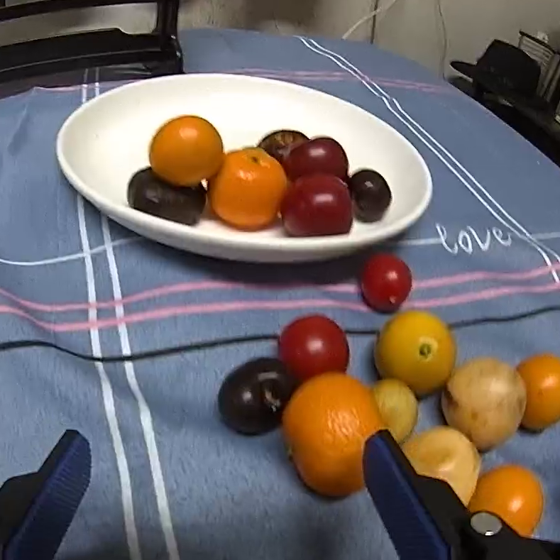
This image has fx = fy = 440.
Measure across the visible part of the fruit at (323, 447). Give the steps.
Physical size ≈ 4.1 cm
Endpoints: (309, 488), (349, 376)
Size in pixels = √((349 − 309)² + (488 − 376)²) = 119 px
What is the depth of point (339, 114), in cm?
34.1
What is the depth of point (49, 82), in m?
0.395
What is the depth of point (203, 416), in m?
0.175
